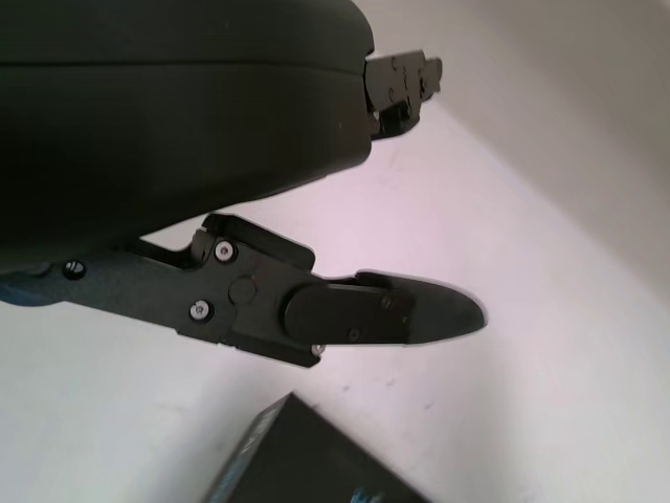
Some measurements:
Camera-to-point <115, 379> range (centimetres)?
19.8 cm.

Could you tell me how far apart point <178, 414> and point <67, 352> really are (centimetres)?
Estimated: 6.0 cm.

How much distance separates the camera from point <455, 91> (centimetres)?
Somewhere near 43.2 cm.

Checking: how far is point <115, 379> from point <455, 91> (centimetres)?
Looks like 40.3 cm.

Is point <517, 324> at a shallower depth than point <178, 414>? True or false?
False.

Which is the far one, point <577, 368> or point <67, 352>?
Point <577, 368>, it's more distant.

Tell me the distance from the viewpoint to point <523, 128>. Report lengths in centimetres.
It's roughly 44.5 cm from the lens.

